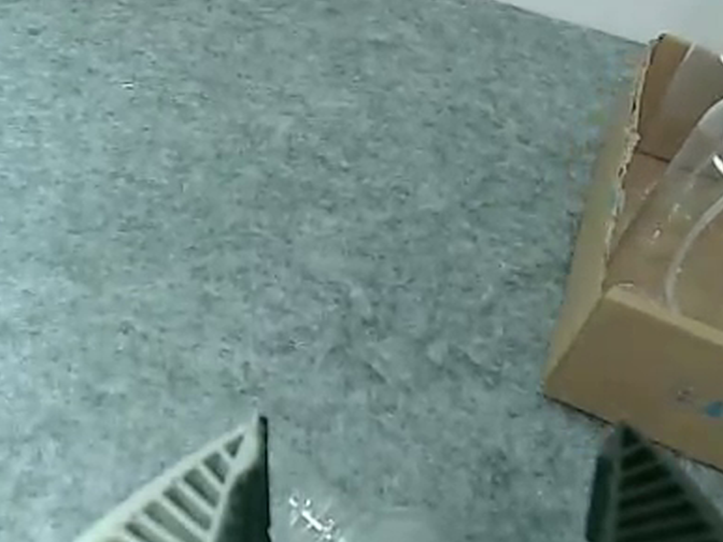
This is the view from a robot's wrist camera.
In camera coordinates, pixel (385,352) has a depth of 0.267 m.
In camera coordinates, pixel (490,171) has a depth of 0.338 m.
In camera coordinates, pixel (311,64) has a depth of 0.367 m.
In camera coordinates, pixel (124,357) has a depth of 0.245 m.
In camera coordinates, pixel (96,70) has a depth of 0.332 m.
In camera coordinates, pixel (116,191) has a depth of 0.290 m.
